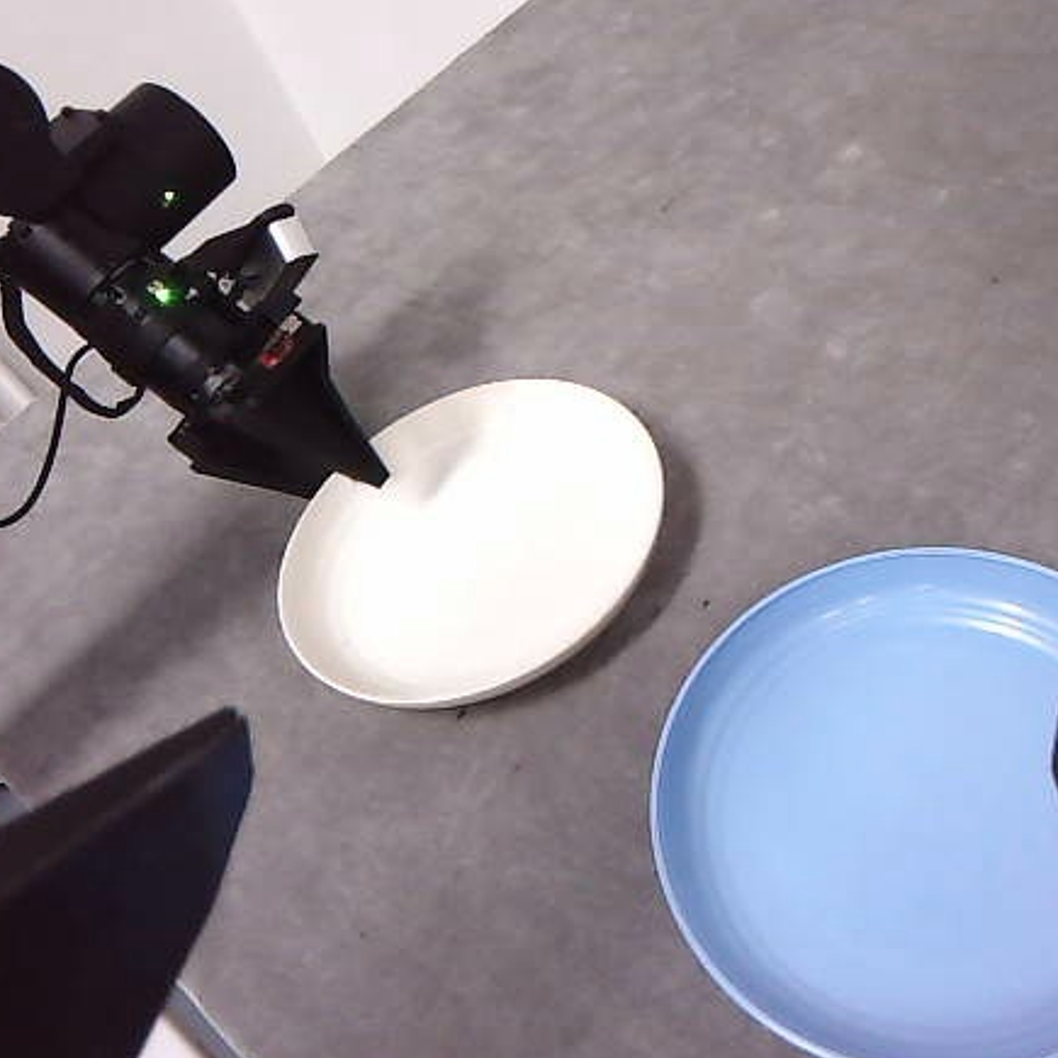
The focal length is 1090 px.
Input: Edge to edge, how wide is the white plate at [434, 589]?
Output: roughly 19.4 cm
